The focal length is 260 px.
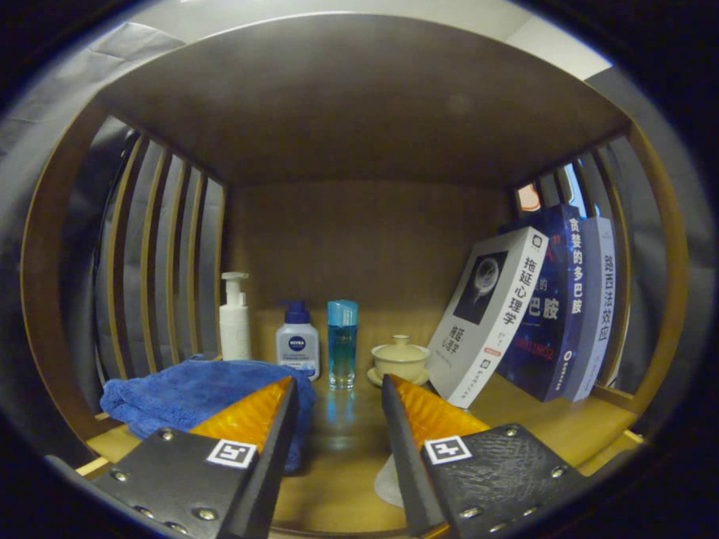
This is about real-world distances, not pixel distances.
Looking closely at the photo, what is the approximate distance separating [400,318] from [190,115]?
0.447 metres

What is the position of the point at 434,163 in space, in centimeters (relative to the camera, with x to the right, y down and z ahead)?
(11.6, -18.6, 35.5)

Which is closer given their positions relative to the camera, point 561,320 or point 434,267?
point 561,320

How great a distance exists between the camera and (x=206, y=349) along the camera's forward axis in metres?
0.324

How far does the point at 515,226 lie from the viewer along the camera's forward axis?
0.335 meters

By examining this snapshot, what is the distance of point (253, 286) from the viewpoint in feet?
1.371

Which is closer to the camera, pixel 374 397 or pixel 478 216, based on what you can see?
pixel 374 397

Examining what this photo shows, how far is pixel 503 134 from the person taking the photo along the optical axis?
0.248 metres

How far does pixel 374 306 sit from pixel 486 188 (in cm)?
33.0

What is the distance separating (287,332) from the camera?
13.43 inches

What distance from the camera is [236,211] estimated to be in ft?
1.382

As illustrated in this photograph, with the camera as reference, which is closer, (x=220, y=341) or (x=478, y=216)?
(x=220, y=341)

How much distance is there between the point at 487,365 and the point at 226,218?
18.30 inches

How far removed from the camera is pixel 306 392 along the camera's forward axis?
0.772ft

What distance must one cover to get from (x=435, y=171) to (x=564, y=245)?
242 mm

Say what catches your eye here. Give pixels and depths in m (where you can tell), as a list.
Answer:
- cream lidded cup [400, 358]: 0.308 m
- wooden countertop [336, 475]
- white pump bottle [234, 316]: 0.333 m
- folded blue towel [185, 391]: 0.170 m
- clear blue bottle [342, 344]
- blue cap [296, 315]: 0.348 m

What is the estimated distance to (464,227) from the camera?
0.432 metres

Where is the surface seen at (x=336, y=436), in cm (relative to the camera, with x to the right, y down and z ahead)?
(-2.0, 19.1, 20.8)
